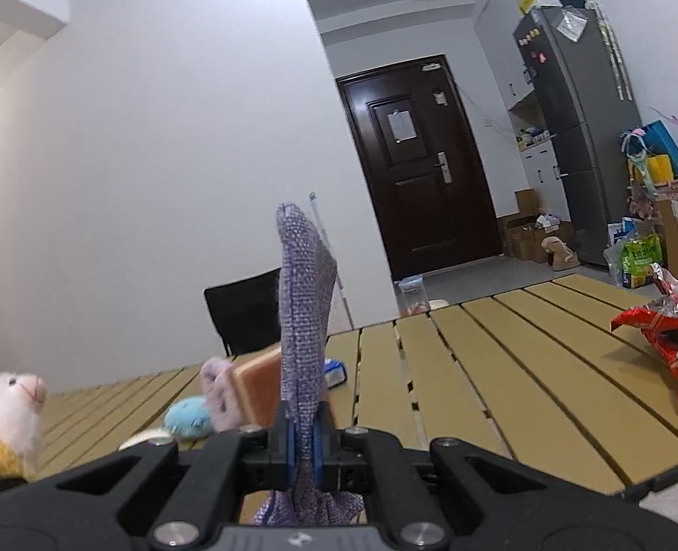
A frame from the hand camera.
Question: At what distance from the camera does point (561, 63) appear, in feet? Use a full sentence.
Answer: From the viewpoint of this photo, point (561, 63) is 7.1 feet away.

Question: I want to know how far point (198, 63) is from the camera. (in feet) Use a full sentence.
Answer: The estimated depth of point (198, 63) from the camera is 6.0 feet.

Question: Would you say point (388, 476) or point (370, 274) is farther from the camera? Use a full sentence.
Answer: When point (388, 476) and point (370, 274) are compared by camera distance, the farther is point (370, 274).

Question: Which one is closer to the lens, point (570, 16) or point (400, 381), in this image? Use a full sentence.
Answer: Of point (570, 16) and point (400, 381), nearest the camera position is point (400, 381).

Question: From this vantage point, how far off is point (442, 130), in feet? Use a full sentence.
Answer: The z-distance from the camera to point (442, 130) is 13.1 feet.

